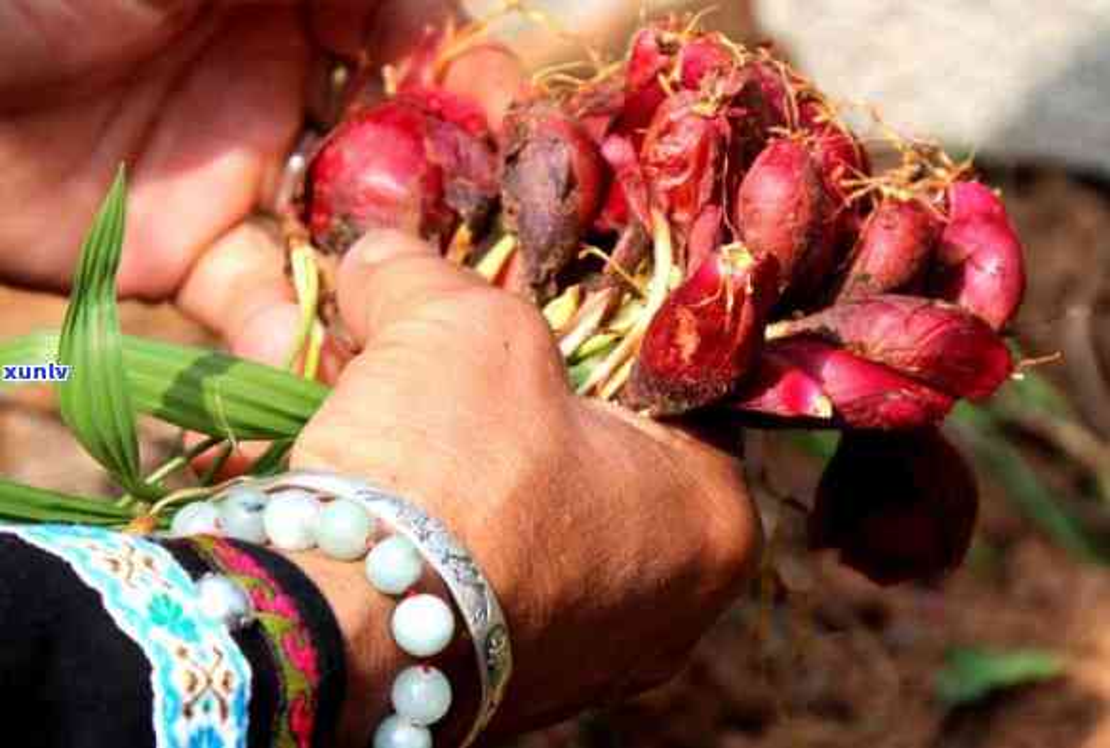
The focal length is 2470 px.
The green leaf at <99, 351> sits 518 mm from the camera.
